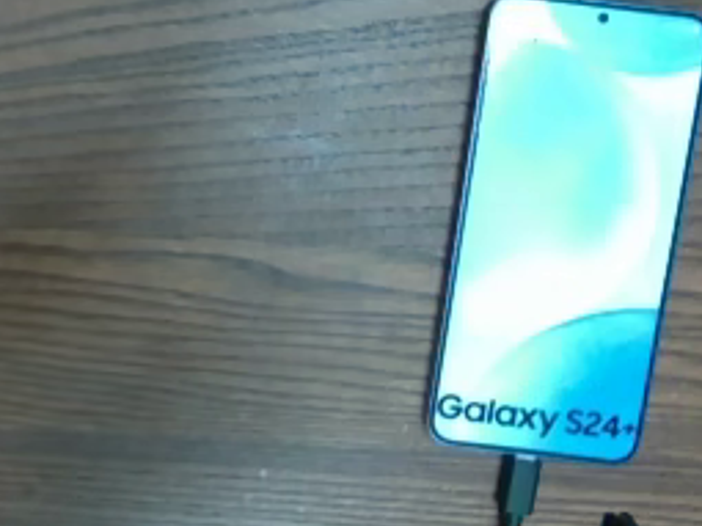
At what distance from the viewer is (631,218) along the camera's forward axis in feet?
1.094

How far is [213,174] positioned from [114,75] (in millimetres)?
49

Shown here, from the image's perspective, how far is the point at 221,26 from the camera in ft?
1.012

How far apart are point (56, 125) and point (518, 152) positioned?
0.160 m

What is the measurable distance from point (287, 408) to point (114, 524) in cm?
7.8

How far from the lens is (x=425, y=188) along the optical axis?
32.8 cm

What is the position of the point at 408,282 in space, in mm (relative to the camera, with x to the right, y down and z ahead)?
(19, 7, 330)

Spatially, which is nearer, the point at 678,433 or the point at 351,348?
the point at 351,348

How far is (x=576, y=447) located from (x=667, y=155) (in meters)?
0.106

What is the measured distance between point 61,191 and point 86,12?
6.3 cm

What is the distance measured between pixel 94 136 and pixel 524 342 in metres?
0.168

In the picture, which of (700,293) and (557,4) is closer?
(557,4)

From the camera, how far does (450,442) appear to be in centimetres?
33.3

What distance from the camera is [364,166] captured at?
1.059 ft

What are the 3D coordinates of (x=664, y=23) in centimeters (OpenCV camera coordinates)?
(10.3, -8.1, 32.7)

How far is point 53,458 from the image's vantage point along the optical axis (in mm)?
315

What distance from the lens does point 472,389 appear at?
13.05 inches

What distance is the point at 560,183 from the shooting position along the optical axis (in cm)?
32.8

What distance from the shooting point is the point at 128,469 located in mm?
320

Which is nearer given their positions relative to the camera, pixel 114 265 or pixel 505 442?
pixel 114 265

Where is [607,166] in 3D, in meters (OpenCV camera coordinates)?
(0.085, -0.033, 0.330)
